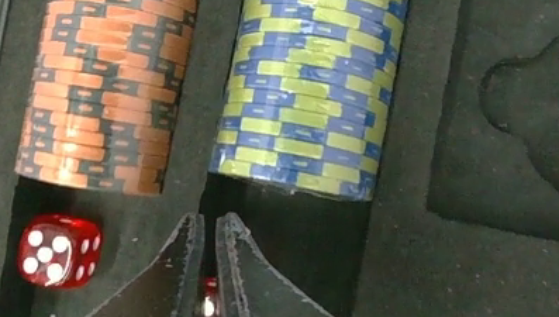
Input: how far away is the spot at (300, 47) from the spot at (76, 106)
Measure in cm. No need to be exact.
Output: A string stretched from the spot at (76, 106) to the spot at (300, 47) would measure 5 centimeters.
Input: What's the depth of the spot at (300, 47) in this frame in cm? No need to be exact.
Output: The distance from the camera to the spot at (300, 47) is 13 centimeters.
Input: distance camera the spot at (437, 268)
Measure in cm. No need to be exact.
Output: From the viewpoint of this photo, the spot at (437, 268) is 15 centimeters away.
Input: Depth to the spot at (64, 264), please. Measure in cm. No need to be exact.
Output: In camera coordinates, the spot at (64, 264) has a depth of 16 centimeters.
